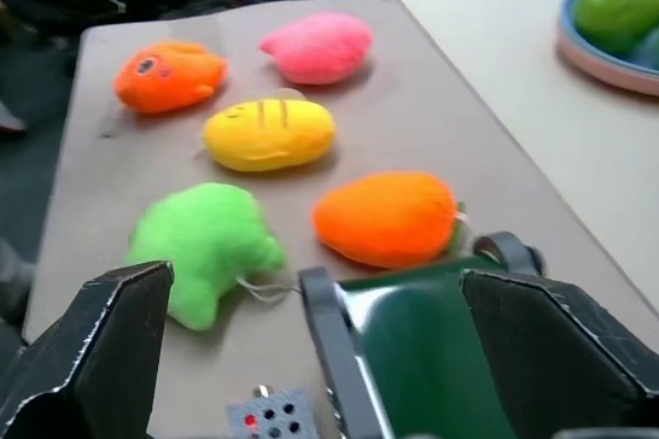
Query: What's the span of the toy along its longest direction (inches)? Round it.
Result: 4 inches.
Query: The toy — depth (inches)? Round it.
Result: 17 inches.
